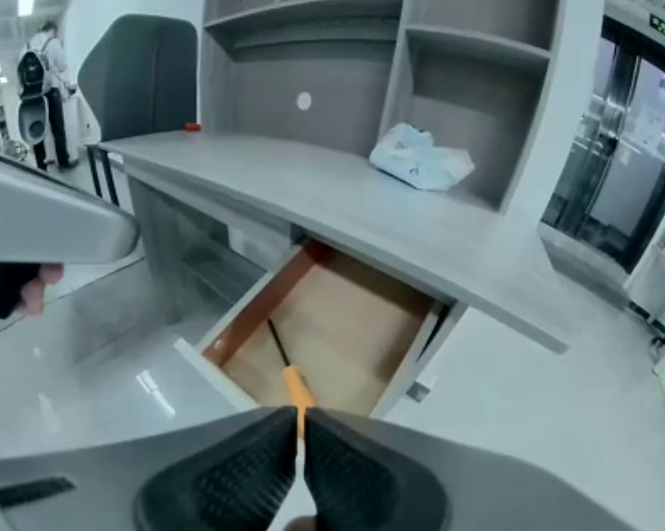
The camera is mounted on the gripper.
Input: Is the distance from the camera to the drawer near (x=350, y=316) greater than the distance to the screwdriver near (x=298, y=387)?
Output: Yes
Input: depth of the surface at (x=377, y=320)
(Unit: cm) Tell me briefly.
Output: Measured from the camera, the surface at (x=377, y=320) is 32.2 cm away.
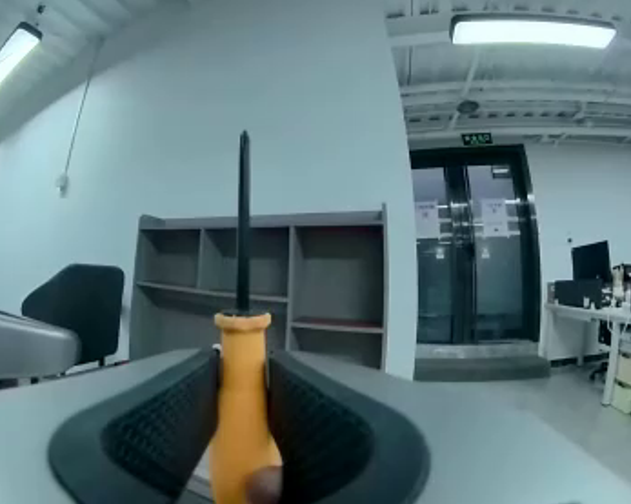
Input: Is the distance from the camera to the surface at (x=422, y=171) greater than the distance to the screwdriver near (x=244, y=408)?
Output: Yes
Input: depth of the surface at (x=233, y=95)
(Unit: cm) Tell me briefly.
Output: Measured from the camera, the surface at (x=233, y=95) is 100.0 cm away.
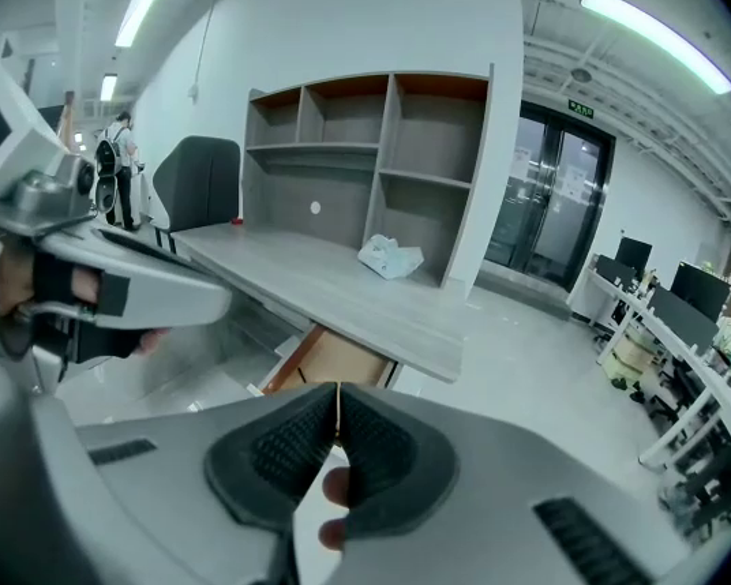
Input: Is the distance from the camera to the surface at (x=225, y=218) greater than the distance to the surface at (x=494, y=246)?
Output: No
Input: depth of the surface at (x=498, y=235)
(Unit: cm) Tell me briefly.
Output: Measured from the camera, the surface at (x=498, y=235) is 272.4 cm away.
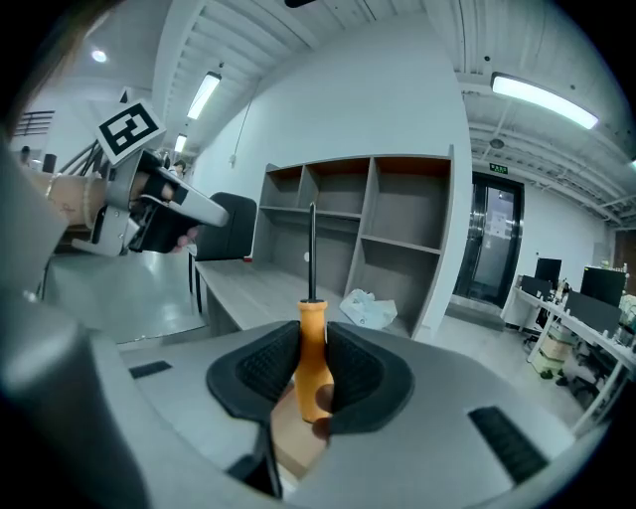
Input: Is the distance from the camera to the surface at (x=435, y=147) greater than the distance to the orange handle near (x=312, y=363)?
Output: Yes
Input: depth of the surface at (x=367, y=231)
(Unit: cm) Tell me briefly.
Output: Measured from the camera, the surface at (x=367, y=231) is 51.6 cm away.
